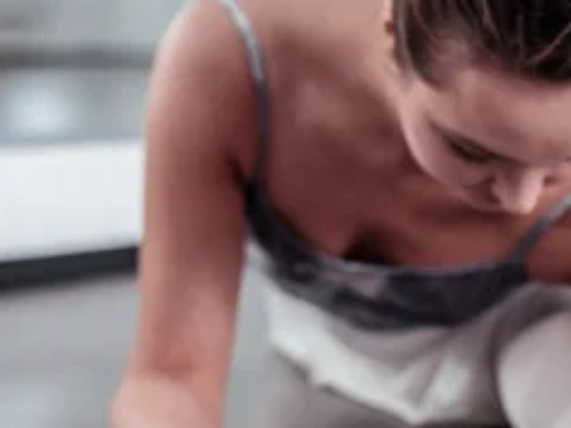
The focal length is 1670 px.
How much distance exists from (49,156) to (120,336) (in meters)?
0.51

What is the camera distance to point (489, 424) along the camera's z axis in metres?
1.39

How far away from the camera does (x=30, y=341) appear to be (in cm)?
171

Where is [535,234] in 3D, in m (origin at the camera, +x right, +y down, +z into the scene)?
(0.18, 0.02, 1.21)

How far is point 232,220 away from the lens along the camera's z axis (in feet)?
3.85

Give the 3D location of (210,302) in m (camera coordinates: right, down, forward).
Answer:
(-0.05, 0.06, 1.14)

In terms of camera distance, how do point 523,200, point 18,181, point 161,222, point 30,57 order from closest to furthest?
point 523,200 < point 161,222 < point 18,181 < point 30,57

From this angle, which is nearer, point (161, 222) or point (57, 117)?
point (161, 222)

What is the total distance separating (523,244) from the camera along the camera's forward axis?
122 centimetres

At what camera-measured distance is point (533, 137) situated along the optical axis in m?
0.88

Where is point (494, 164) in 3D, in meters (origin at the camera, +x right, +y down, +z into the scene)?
(0.11, -0.03, 0.92)

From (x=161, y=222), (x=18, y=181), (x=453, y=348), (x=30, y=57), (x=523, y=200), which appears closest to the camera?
(x=523, y=200)

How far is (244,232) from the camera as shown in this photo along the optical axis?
3.93ft

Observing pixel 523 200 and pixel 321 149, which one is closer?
pixel 523 200

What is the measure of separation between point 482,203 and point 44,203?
1291 millimetres

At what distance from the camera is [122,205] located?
2.32 meters

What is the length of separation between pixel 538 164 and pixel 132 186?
1.47m

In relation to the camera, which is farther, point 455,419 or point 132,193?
point 132,193

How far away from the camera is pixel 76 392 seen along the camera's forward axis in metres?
1.46

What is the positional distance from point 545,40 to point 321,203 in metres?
0.40

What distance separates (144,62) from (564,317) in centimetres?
313

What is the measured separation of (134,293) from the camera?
2.06 meters

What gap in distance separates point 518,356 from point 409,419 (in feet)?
0.50
